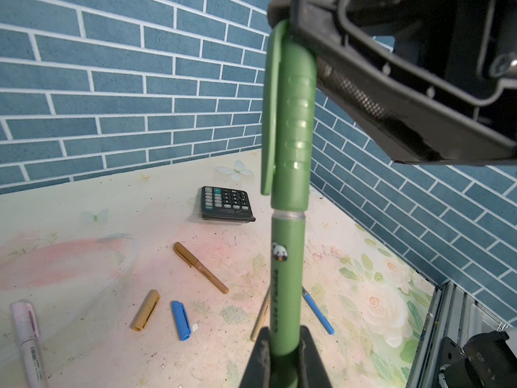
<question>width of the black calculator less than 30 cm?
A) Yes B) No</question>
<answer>A) Yes</answer>
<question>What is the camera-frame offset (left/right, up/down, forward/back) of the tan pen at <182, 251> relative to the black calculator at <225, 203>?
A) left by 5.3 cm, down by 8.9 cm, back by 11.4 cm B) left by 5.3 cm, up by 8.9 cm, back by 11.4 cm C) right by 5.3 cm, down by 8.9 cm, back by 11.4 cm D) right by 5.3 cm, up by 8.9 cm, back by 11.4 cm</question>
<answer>A) left by 5.3 cm, down by 8.9 cm, back by 11.4 cm</answer>
